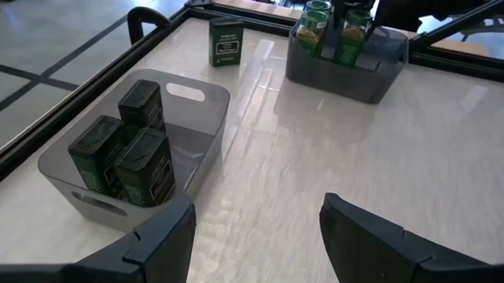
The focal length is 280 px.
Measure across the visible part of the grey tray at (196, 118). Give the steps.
True size ≈ 21.5 cm
Edges: (79, 211), (216, 85)
Size in pixels = √((216 - 79)² + (211 - 85)²) = 186 px
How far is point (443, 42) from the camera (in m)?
0.659
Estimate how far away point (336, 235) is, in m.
0.090
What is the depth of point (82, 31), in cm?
246.0
